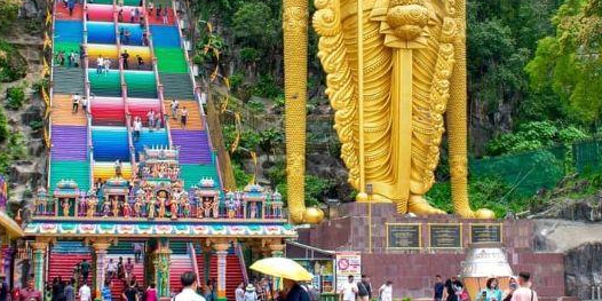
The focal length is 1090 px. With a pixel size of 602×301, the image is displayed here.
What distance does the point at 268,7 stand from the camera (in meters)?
42.7

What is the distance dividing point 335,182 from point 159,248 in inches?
502

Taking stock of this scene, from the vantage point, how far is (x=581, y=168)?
35942 mm

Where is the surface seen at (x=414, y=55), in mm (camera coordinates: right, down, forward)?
(2817, -2357, 27156)

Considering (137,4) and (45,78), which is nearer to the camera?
(45,78)

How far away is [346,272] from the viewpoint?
74.5 ft

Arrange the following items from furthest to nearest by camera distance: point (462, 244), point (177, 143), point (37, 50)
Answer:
point (37, 50)
point (177, 143)
point (462, 244)

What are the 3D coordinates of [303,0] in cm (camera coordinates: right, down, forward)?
(7, -386, 2799)

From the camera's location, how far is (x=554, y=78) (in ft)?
108

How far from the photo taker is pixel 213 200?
28.6 meters

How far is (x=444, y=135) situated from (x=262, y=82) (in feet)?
26.6

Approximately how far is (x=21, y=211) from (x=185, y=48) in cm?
1443

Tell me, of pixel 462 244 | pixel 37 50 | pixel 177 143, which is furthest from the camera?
pixel 37 50

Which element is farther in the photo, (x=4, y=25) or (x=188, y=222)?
(x=4, y=25)

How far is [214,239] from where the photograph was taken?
2832 cm

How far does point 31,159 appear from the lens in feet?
120

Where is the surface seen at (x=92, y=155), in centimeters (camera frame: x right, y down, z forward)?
(-656, 15, 3394)

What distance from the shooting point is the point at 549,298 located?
26.3m

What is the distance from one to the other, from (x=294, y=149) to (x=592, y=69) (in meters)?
8.83

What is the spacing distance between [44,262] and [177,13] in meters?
22.4

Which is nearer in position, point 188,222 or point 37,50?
point 188,222

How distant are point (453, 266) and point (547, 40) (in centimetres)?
1091

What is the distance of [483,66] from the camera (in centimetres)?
4126
